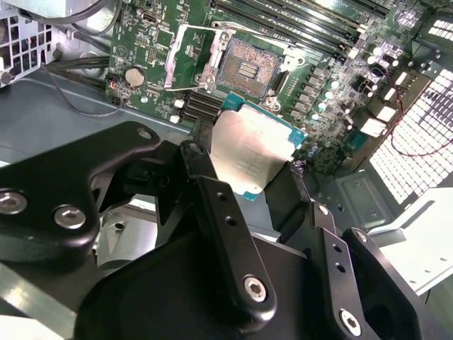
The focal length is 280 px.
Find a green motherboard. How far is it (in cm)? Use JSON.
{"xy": [306, 59], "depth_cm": 29.2}
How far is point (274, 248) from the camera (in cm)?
8.7
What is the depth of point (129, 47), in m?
0.290
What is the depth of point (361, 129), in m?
0.307
